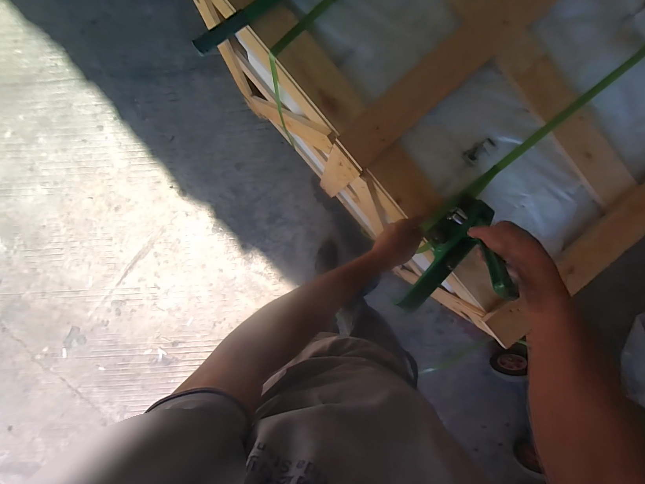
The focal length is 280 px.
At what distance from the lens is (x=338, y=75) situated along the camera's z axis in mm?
527

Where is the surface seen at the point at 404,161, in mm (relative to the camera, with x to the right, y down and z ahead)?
(164, -161, 548)

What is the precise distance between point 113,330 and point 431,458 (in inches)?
70.17

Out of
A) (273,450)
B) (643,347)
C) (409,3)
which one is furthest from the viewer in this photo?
(643,347)

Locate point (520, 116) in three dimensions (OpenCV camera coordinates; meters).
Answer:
(0.407, -0.257, 0.566)

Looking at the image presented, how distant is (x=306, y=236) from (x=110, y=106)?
3.705 ft

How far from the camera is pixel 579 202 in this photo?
1.902 ft

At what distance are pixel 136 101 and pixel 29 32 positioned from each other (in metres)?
0.67

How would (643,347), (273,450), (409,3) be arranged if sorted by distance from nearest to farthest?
(273,450)
(409,3)
(643,347)

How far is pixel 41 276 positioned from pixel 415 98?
1.91 m

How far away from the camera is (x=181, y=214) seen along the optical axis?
135.3 cm

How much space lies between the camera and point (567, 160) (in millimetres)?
568

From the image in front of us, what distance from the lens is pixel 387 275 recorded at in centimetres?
138.8

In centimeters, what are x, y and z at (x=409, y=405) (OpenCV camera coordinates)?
(9.2, 17.3, 29.3)

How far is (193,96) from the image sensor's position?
1.35 meters

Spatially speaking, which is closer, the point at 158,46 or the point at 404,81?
the point at 404,81

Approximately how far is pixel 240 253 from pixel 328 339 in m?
1.00

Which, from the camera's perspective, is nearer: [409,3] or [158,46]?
[409,3]

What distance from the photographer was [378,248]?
45.4cm

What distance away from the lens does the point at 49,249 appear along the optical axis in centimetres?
136.8

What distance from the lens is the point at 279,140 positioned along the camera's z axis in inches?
51.49

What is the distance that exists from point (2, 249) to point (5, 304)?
32.7 centimetres
